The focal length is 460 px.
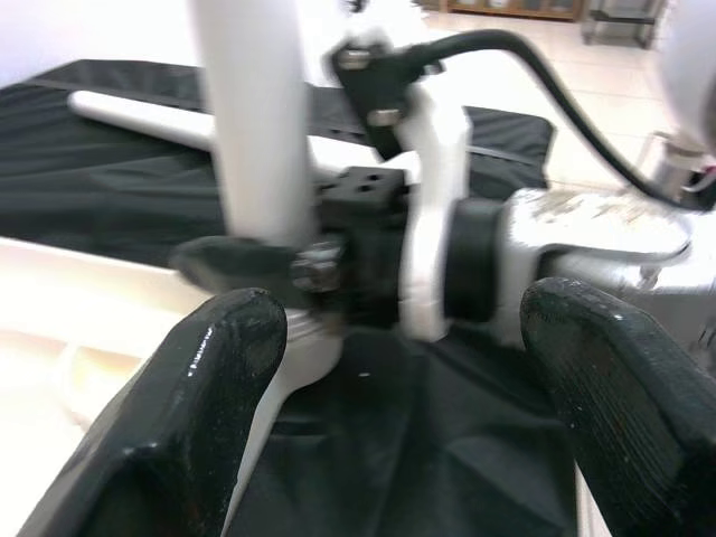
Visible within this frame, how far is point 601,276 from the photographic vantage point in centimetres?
14.2

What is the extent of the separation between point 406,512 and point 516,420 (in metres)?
0.065

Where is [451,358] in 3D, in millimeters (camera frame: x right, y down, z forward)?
(45, 46, 228)

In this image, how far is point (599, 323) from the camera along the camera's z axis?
71 millimetres

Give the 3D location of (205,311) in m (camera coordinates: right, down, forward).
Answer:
(-0.027, 0.008, 0.079)

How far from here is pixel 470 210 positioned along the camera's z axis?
0.159 m

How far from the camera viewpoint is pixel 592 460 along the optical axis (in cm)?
7.1

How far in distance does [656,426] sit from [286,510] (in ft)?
0.503

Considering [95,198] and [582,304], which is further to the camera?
[95,198]

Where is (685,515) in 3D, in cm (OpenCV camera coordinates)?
(3.9, 3.0, 5.4)

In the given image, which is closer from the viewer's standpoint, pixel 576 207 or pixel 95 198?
pixel 576 207

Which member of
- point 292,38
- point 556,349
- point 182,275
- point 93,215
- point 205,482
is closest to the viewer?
point 205,482

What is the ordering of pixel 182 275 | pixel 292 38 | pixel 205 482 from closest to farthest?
pixel 205 482 < pixel 292 38 < pixel 182 275

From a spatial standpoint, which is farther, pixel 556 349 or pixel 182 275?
pixel 182 275

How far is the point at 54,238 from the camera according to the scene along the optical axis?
287 millimetres

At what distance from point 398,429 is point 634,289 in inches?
4.42

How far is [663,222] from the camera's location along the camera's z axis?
0.489 ft

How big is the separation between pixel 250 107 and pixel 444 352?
0.482ft

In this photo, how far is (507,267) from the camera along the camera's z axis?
151 millimetres

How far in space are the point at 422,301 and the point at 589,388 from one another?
0.271 ft

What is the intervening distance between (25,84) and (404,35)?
1.773 ft

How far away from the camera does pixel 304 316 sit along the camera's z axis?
18.6 cm

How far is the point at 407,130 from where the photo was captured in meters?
0.159
